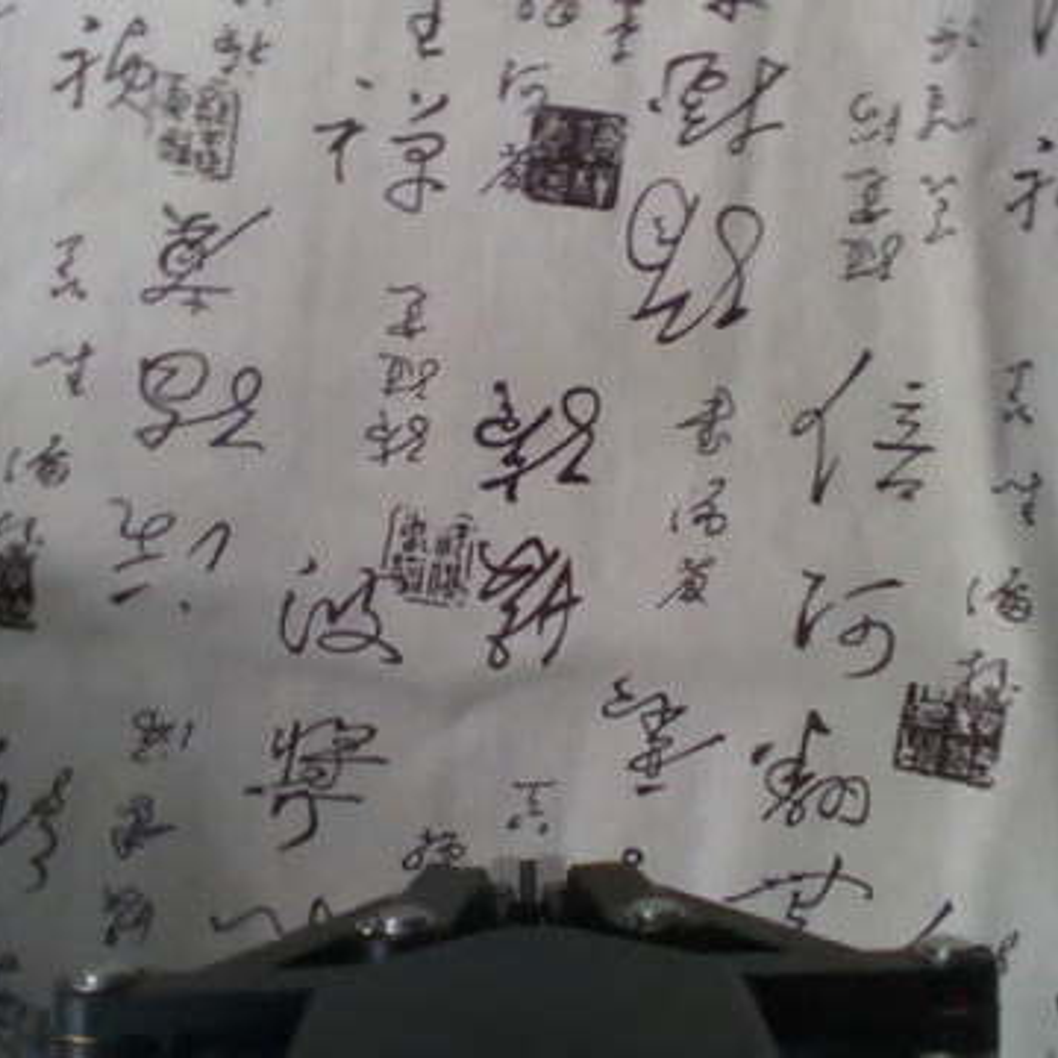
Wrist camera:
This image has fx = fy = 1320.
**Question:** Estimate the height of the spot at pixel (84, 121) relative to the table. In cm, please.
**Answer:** 0.0 cm

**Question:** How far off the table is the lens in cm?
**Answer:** 41.1 cm

